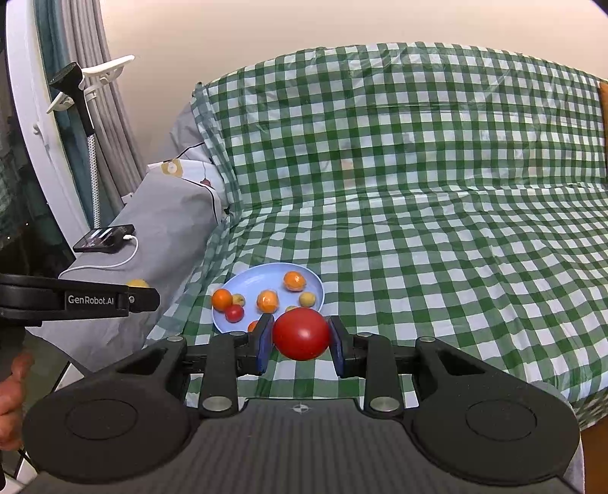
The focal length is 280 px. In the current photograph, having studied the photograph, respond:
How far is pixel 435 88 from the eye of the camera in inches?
24.86

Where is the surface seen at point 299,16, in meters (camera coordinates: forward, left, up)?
(0.674, 0.013, 0.769)

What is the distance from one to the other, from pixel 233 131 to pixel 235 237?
320mm

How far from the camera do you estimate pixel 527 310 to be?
35.8cm

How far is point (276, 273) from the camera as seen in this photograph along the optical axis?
1.825 ft

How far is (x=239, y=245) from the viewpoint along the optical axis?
0.66 metres

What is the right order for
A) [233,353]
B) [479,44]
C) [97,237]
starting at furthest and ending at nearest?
[479,44] > [97,237] > [233,353]

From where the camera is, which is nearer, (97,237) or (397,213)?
(97,237)

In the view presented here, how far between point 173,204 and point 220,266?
0.19 metres

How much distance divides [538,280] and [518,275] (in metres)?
0.04

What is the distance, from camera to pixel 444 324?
396mm

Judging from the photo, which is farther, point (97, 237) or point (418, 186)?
point (418, 186)

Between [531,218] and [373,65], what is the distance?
58.5cm

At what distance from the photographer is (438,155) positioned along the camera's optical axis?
70.9 cm

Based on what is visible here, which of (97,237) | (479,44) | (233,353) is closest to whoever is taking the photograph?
(233,353)

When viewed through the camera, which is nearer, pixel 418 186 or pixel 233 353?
pixel 233 353

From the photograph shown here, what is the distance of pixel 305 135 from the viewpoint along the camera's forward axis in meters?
0.73

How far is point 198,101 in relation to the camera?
72.0cm

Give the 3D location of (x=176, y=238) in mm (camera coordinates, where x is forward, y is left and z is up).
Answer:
(561, 271, 33)

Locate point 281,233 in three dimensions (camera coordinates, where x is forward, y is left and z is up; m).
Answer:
(0.681, 0.053, 0.050)

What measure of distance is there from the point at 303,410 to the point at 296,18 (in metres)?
1.01

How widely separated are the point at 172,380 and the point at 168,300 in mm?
509

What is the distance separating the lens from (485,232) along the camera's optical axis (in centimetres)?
54.3
